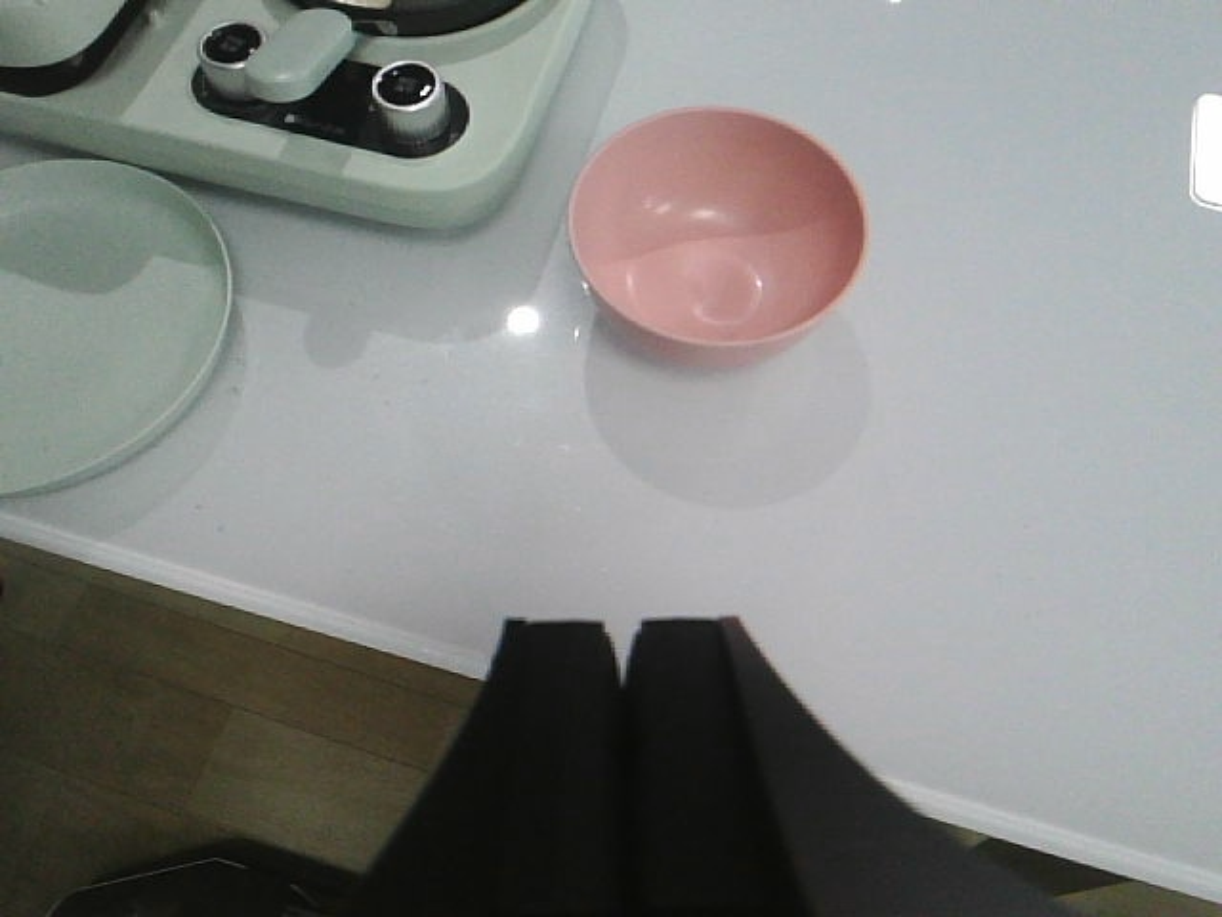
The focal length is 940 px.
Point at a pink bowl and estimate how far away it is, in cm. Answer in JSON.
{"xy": [718, 224], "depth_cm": 47.2}
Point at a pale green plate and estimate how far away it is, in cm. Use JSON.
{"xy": [117, 281], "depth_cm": 46.4}
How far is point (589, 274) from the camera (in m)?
0.405
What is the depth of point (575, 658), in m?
0.103
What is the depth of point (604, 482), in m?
0.427
